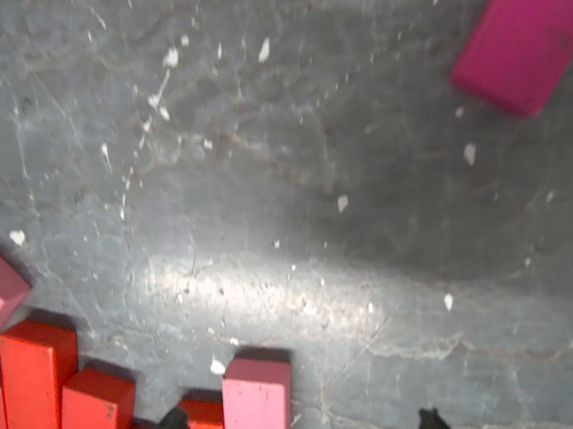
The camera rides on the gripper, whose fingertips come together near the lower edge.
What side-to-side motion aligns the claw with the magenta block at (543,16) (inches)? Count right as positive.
2.7
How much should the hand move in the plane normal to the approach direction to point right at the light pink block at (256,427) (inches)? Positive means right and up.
-0.9, -2.2
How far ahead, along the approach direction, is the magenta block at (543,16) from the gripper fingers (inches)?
2.2
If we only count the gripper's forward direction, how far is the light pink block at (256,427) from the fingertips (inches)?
1.5
